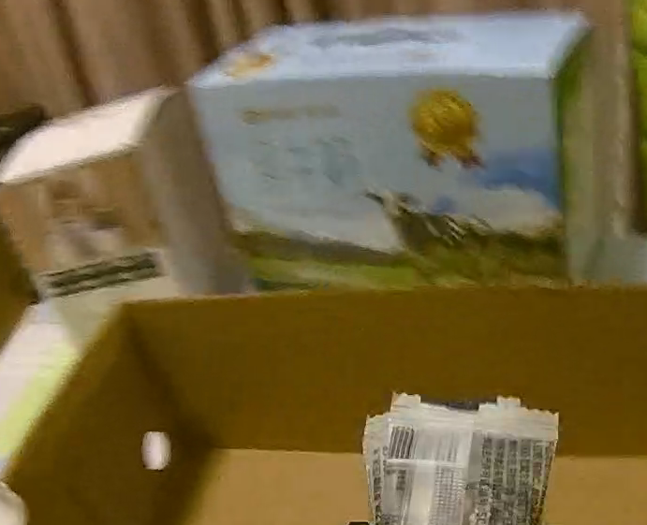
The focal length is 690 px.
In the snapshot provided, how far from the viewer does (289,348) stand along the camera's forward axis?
39.0 centimetres

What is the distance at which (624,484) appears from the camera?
355 mm

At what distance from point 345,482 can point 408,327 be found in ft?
0.387

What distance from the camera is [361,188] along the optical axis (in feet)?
1.616

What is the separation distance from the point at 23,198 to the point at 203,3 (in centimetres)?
100.3

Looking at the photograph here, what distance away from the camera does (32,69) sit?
1.535 metres

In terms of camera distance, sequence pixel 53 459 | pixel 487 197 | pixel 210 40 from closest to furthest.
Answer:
1. pixel 53 459
2. pixel 487 197
3. pixel 210 40

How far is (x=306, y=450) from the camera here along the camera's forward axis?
441 millimetres

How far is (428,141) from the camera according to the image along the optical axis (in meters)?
0.445

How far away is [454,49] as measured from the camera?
438 millimetres

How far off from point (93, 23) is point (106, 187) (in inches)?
43.61

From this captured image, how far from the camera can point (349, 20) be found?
4.358 feet

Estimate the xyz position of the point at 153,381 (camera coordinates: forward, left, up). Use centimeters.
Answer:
(43.3, 10.9, -7.2)

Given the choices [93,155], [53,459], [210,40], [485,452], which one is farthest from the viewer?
[210,40]

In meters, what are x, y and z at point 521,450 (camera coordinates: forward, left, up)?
(0.116, -0.034, -0.033)

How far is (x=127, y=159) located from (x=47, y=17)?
115.2 cm

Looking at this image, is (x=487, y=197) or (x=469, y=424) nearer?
(x=469, y=424)

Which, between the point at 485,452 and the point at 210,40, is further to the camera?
the point at 210,40

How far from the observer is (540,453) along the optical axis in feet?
0.379

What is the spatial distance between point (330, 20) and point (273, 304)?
1.110 meters

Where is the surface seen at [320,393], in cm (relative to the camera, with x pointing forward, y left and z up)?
(40.4, 0.2, -7.6)

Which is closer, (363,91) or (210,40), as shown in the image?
(363,91)

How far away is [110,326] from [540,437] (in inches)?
12.94
